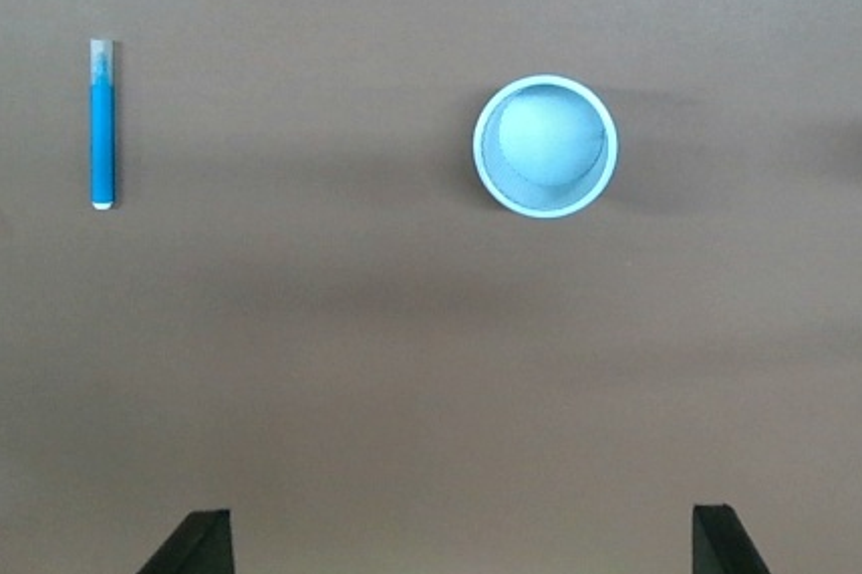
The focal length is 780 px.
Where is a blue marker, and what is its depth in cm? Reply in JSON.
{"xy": [101, 123], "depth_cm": 59.8}
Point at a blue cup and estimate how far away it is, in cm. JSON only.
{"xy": [546, 148], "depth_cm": 57.5}
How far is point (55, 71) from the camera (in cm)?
60.0
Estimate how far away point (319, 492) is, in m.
0.673
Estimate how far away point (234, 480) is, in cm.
67.7
